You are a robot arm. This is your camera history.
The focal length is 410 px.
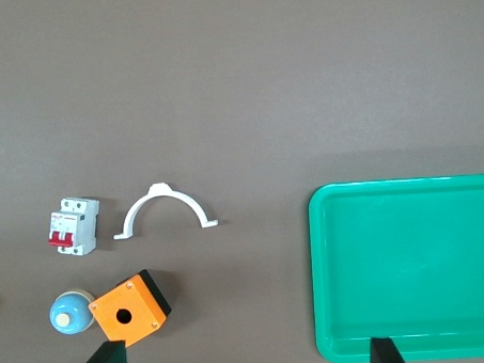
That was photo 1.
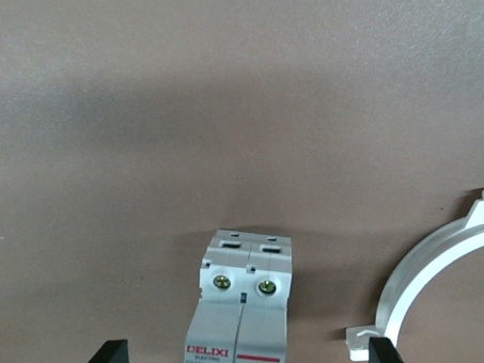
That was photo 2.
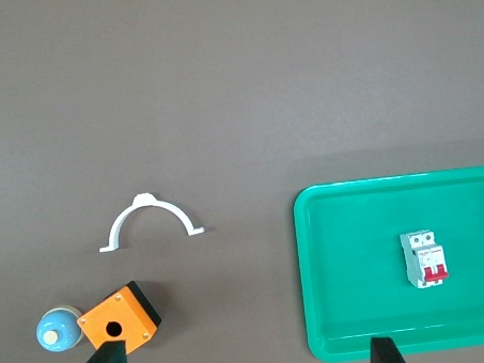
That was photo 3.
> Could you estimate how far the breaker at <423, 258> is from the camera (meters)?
0.539
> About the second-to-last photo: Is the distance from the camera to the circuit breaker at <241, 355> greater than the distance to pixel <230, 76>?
No.
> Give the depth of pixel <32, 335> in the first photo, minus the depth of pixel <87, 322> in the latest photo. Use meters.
0.088
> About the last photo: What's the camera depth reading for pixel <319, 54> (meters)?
0.602
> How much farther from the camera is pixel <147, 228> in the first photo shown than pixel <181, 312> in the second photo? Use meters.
0.411
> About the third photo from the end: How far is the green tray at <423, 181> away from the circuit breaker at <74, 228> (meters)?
0.483
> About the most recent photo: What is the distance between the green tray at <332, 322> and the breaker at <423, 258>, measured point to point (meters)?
0.172
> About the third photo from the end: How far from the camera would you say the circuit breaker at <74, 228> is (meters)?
0.572
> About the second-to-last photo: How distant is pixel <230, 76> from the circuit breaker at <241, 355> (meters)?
0.115
